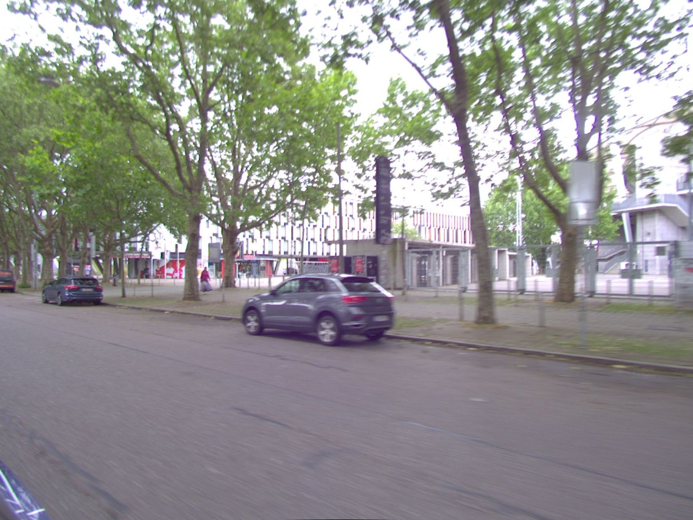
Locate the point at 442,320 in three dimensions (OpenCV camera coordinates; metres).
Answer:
(2.77, 1.70, 12.53)

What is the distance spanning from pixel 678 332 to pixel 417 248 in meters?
21.6

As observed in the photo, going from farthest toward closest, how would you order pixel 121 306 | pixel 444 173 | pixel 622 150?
pixel 444 173 > pixel 121 306 > pixel 622 150

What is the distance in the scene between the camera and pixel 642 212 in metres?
66.8

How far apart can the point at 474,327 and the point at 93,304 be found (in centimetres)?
1957

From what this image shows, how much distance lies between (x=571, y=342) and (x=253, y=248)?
70.8 meters

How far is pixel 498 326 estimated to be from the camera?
1052 cm

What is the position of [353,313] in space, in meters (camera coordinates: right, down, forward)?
(0.15, 1.06, 8.83)

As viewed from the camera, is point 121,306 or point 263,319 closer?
point 263,319

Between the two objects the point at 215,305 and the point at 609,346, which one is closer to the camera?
the point at 609,346

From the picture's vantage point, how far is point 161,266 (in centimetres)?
7644

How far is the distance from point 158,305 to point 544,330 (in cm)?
1619

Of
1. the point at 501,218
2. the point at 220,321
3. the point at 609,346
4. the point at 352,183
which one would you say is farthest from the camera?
the point at 501,218

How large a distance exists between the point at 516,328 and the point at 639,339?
7.97ft

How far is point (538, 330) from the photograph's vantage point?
1017 cm

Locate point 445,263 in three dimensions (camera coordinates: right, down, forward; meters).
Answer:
(7.45, 0.28, 32.39)

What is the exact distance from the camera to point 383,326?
9.37 metres

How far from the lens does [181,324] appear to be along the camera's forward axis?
43.8 ft

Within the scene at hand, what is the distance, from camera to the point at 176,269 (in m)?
75.2

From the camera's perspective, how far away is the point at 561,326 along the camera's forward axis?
35.4ft

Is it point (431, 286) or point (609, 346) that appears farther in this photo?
point (431, 286)

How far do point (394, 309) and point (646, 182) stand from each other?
7318 cm

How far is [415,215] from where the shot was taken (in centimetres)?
2380
